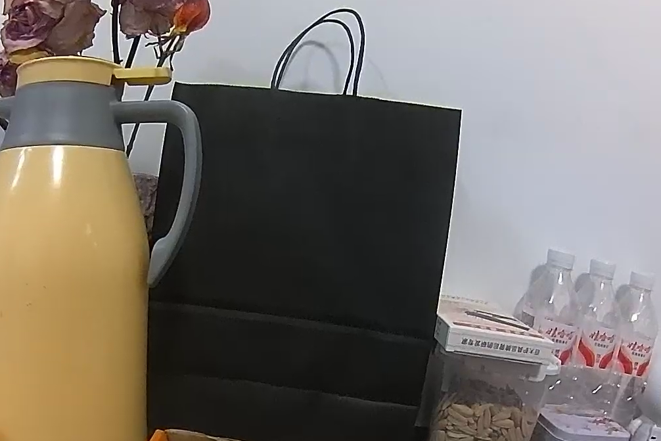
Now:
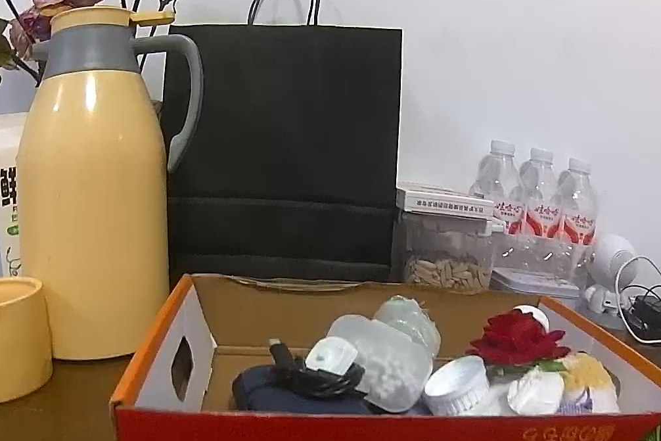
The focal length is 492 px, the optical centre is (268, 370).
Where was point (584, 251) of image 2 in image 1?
[635, 380]
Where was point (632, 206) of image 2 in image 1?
out of view
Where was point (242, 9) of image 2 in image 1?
[266, 68]
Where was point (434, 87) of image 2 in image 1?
[488, 179]
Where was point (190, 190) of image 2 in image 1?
[184, 294]
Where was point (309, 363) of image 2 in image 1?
out of view
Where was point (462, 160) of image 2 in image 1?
[512, 270]
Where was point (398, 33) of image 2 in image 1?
[456, 114]
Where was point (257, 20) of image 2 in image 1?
[283, 82]
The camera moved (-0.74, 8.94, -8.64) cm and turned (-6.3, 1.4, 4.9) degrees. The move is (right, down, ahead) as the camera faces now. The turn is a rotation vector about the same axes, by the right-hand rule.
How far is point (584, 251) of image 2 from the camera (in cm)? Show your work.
Match in image 1: (635, 380)
Lens distortion: too large to triangulate
Depth by eye ≈ 56.5 cm
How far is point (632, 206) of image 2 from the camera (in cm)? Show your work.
Match in image 1: out of view, so can't triangulate
Depth by eye ≈ 58.1 cm
